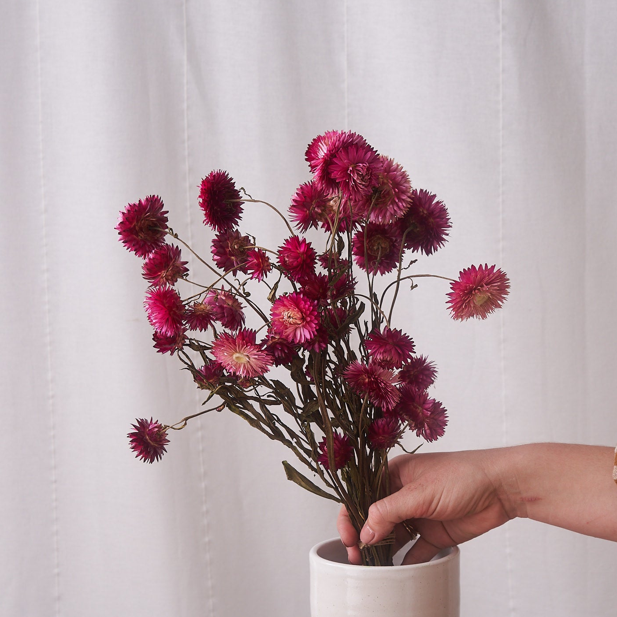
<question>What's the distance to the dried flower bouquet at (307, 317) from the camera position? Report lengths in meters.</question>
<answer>approx. 0.971 m</answer>
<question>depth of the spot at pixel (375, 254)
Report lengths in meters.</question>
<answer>approx. 1.040 m</answer>
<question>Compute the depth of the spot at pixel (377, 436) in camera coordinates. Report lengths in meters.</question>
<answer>approx. 1.028 m</answer>
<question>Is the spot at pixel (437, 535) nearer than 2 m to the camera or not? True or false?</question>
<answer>true</answer>
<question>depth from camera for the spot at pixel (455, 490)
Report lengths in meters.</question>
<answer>approx. 1.083 m</answer>
